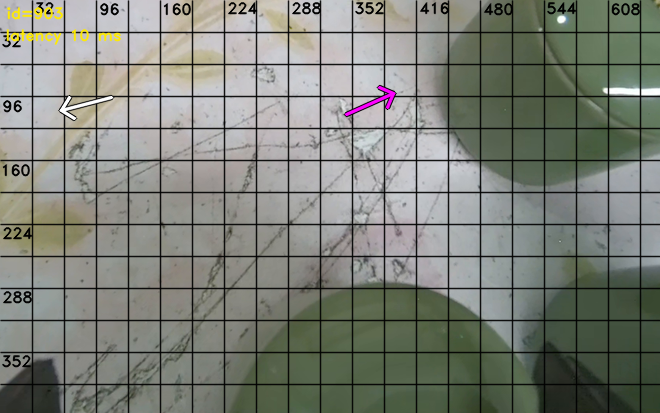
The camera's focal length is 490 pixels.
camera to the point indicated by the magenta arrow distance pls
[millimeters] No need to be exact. 211 mm.
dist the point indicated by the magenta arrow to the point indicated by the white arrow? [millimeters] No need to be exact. 135 mm.
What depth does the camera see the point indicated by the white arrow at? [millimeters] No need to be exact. 181 mm.
